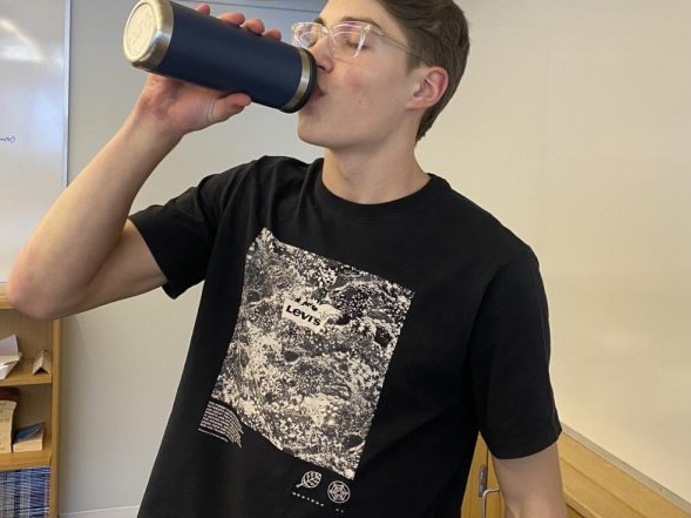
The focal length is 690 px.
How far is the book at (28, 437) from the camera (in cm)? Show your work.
Opposite edges: (13, 438), (44, 438)
Physical span: about 12.0 cm
Apparent span = 44 - 13 = 31 px
Distance from the camera = focal length * physical span / apparent span = 690 * 12.0 / 31 = 267.1 cm
